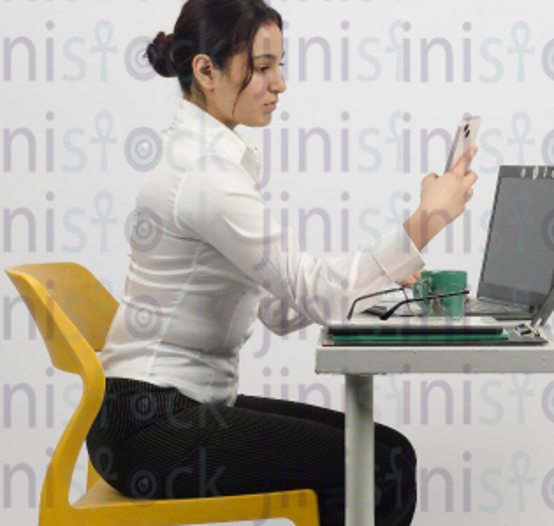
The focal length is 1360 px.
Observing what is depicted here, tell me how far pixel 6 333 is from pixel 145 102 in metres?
0.66

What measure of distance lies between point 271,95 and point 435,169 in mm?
1130

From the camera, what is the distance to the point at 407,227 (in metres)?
2.04

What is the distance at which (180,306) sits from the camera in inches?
84.5

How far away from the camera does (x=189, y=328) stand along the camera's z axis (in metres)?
2.15

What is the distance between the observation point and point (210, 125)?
2179mm

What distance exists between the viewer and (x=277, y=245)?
2025 mm

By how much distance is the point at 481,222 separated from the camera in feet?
10.8

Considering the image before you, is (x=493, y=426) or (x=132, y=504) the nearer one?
(x=132, y=504)

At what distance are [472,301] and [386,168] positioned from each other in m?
1.02

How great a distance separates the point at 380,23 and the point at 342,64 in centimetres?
13

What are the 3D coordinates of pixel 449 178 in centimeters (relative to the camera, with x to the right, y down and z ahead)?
(26, -13, 205)

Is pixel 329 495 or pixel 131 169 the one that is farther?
pixel 131 169

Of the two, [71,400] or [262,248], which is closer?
[262,248]

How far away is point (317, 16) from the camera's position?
332 centimetres

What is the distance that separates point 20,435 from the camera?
11.0 feet

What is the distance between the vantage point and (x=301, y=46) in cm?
332

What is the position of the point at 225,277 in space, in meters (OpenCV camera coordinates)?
(-0.08, 0.02, 2.16)

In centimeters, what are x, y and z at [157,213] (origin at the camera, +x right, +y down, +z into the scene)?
(-18, -8, 213)

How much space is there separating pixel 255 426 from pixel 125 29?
5.06 ft

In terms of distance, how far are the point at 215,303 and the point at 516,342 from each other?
560mm
